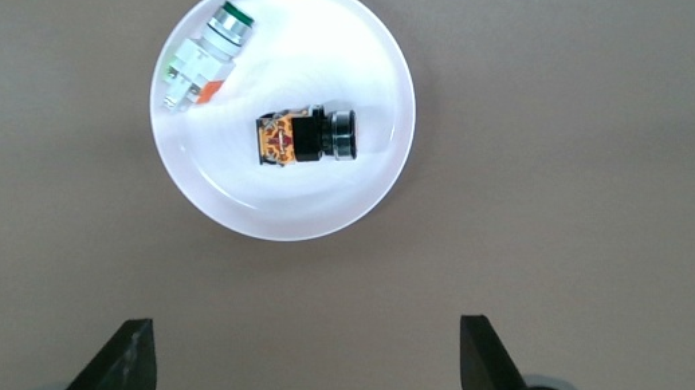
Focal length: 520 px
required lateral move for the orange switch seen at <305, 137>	Left.
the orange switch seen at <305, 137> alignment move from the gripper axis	Left: 11 mm, up: 38 mm.
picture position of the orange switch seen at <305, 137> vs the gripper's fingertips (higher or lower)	Higher.
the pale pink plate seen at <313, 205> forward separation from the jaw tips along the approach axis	219 mm.
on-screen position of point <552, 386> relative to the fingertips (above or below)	Below.
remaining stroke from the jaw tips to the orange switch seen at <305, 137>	190 mm.
